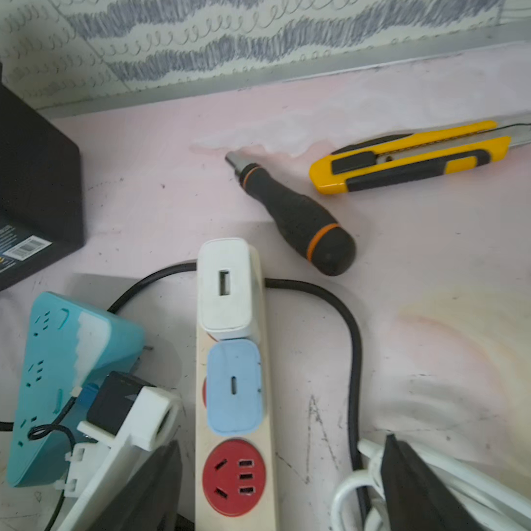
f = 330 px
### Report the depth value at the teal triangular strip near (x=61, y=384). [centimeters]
Its depth is about 24.9 centimeters.

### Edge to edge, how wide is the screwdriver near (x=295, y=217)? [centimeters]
Around 2.9 centimeters, I'd say.

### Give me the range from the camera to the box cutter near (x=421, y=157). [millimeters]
Its depth is about 231 millimeters.

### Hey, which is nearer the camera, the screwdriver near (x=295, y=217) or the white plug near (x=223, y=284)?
Going with the white plug.

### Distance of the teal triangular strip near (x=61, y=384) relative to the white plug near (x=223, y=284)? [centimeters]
About 17.5 centimeters, straight-line.

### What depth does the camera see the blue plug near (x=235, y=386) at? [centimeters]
Somewhere near 17.1 centimeters.

